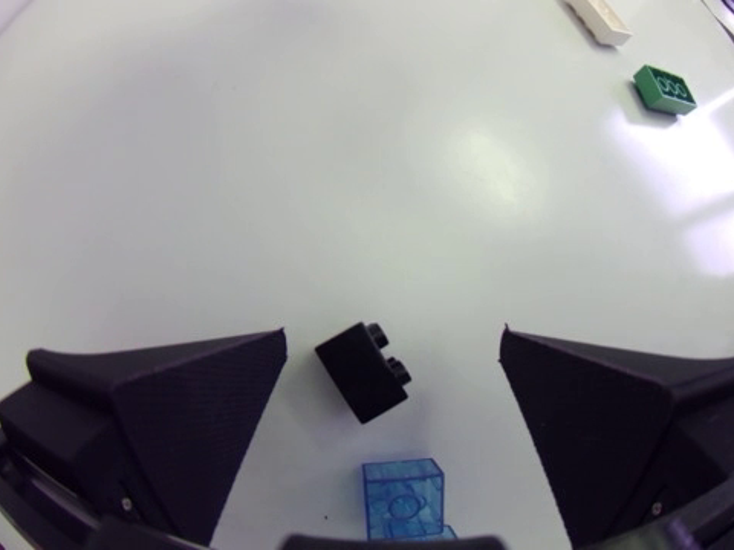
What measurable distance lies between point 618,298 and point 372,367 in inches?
5.66

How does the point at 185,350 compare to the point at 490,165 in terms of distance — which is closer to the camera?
the point at 185,350

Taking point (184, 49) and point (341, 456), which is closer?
point (341, 456)

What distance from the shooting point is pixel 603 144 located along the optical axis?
0.171 m

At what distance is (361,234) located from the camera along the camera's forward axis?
153mm

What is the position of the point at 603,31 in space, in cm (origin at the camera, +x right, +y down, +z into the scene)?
(18.4, -18.9, 17.4)

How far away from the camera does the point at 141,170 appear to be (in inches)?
5.95

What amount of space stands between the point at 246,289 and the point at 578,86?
0.238m

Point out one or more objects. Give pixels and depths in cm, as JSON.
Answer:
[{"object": "translucent blue brick", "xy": [407, 497], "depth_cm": 11.6}, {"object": "black brick", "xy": [364, 372], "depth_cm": 11.6}]

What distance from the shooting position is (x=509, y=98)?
0.170 m

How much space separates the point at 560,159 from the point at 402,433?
0.165 meters

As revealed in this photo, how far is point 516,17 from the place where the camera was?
0.604 feet

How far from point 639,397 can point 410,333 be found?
0.351 ft

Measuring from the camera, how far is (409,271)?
152mm

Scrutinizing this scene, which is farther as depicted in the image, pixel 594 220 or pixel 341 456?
pixel 594 220

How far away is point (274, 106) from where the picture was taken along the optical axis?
16.0cm

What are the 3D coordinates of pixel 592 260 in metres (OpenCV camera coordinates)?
(0.120, -0.006, 0.158)

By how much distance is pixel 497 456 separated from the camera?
141 millimetres
